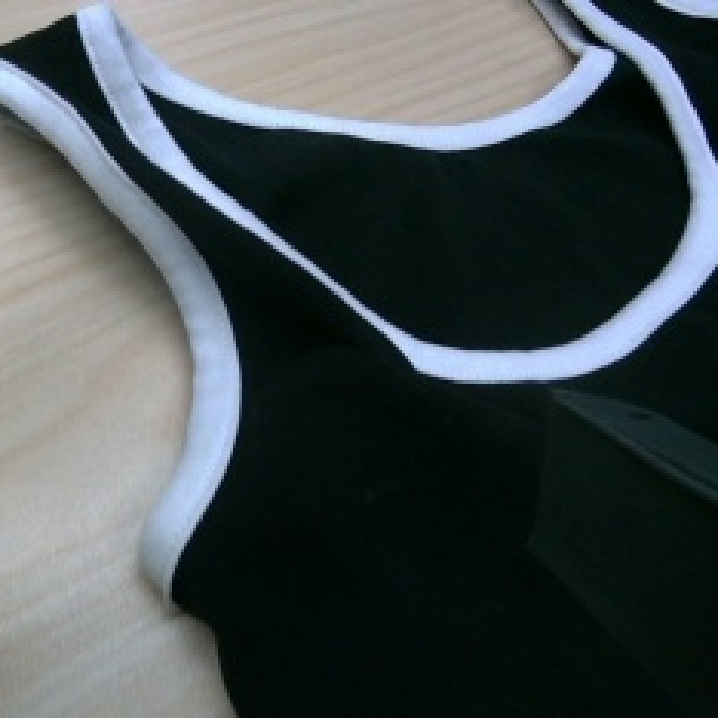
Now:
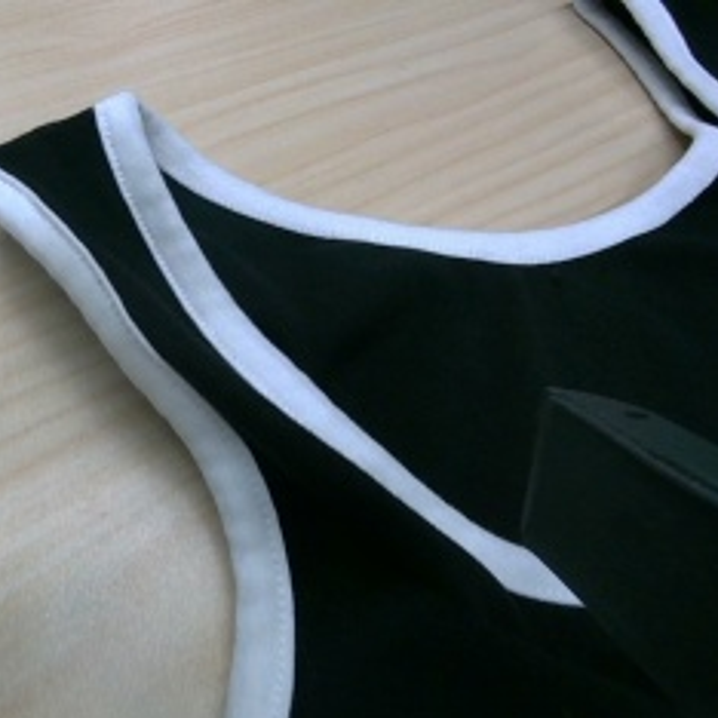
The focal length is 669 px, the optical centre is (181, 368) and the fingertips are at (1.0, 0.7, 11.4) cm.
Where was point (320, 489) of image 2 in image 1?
[270, 286]
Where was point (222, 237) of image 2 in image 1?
[185, 125]
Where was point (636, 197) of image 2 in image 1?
[534, 102]
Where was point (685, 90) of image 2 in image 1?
[578, 21]
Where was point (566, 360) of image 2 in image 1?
[471, 218]
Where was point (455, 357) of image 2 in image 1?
[380, 213]
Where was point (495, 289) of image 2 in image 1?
[414, 166]
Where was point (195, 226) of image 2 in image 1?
[161, 116]
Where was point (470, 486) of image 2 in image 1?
[394, 300]
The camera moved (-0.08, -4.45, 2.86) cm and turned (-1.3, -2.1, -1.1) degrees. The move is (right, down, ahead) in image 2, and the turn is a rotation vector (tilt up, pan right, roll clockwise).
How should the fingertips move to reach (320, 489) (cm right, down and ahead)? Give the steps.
In image 1: (270, 286)
Lens distortion: small
With the camera's turn undone = (270, 286) rotated by (1.3, 2.1, 1.1) degrees = (297, 272)
Parallax in y = 272 - 489 = -217 px
Pixels from centre = 272 - 368 = -96 px
Depth = (focal length * move down - pixels from centre * move ahead) / parallax = (669 * (-4.45) - (-96) * 2.86) / (-217) = (-2977.05 - (-274.56)) / (-217) = -2702.49 / (-217) = 12.5 cm
Right of the camera = (x - centre x) * depth / focal length = (320 - 181) * 12.5 / 669 = 2.6 cm
Down from the camera = (y - centre y) * depth / focal length = (489 - 368) * 12.5 / 669 = 2.3 cm
From the fingertips = (right, down, depth) - fingertips = (2.6, 2.3, 12.5) - (1.0, 0.7, 11.4) = (1.6, 1.6, 1.1) cm
Between the fingers? maybe
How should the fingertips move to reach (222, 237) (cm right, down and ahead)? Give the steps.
In image 1: (185, 125)
Lens distortion: small
With the camera's turn undone = (185, 125) rotated by (1.3, 2.1, 1.1) degrees = (215, 108)
Parallax in y = 108 - 237 = -129 px
Pixels from centre = 108 - 368 = -260 px
Depth = (focal length * move down - pixels from centre * move ahead) / parallax = (669 * (-4.45) - (-260) * 2.86) / (-129) = (-2977.05 - (-743.6)) / (-129) = -2233.45 / (-129) = 17.3 cm
Right of the camera = (x - centre x) * depth / focal length = (222 - 181) * 17.3 / 669 = 1.1 cm
Down from the camera = (y - centre y) * depth / focal length = (237 - 368) * 17.3 / 669 = -3.4 cm
From the fingertips = (right, down, depth) - fingertips = (1.1, -3.4, 17.3) - (1.0, 0.7, 11.4) = (0.1, -4.1, 5.9) cm
Between the fingers? no
